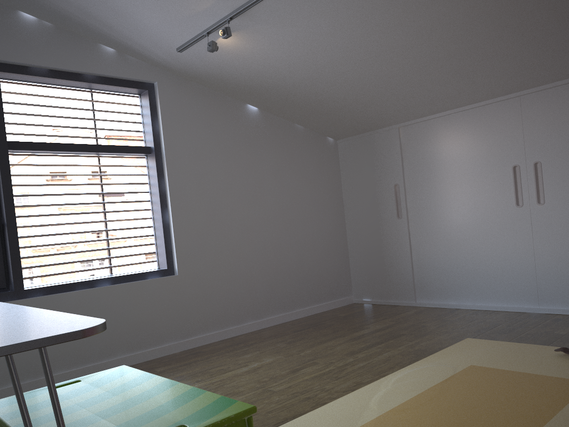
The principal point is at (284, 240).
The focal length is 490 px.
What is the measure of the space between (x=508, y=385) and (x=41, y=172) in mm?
3191

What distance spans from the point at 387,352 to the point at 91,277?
2.18 m

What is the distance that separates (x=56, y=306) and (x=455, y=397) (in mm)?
2532

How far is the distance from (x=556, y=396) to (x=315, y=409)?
42.8 inches

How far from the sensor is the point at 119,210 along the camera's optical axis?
379 centimetres

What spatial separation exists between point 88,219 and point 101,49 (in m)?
1.24

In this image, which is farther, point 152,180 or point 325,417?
point 152,180

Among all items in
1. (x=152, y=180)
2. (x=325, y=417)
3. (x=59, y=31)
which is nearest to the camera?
(x=325, y=417)

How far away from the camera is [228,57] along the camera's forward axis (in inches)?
143

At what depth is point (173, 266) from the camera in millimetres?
3934

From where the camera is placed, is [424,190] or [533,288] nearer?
[533,288]

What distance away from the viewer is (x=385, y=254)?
497cm

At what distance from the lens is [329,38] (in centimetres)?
330

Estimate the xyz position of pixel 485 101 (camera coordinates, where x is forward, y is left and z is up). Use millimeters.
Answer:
(4080, -1666, 1153)

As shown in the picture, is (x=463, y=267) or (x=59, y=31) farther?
(x=463, y=267)

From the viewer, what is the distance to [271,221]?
4.60 metres

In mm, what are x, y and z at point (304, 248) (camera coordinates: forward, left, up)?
(4874, -201, -81)

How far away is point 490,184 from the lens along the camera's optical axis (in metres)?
4.14

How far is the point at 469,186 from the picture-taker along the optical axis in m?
4.28

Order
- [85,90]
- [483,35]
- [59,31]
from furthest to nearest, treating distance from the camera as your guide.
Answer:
[85,90]
[59,31]
[483,35]

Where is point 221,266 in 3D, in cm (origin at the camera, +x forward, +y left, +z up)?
(419, 53, -22)

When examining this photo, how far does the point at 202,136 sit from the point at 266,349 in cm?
183

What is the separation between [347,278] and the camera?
5289mm
